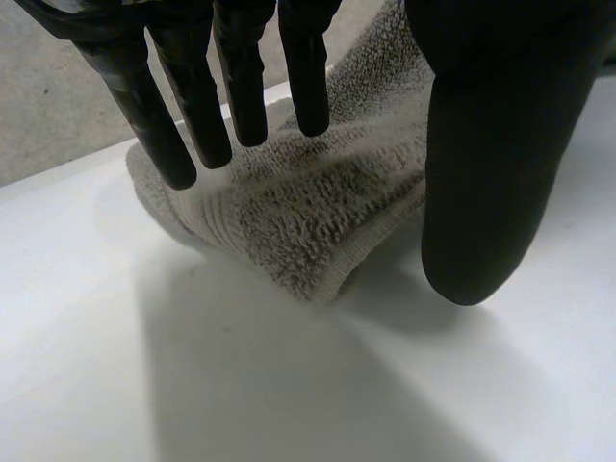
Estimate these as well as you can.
Q1. Kindly provide the distance between pixel (38, 104) and pixel (34, 149). Measure in cm. Number only.
A1. 6.6

Q2. Measure how far pixel (20, 158) and pixel (80, 89) are from each other. Measure in cm. Number only.
A2. 13.3

Q3. What's the camera depth reading for pixel (74, 64) in cm? Number only.
A3. 54.1

Q4. What's the 3D distance pixel (74, 64) to pixel (21, 166) in cm? Number only.
A4. 16.8

Q5. What's the range from the camera to pixel (38, 104) in cm? Number only.
A5. 53.5

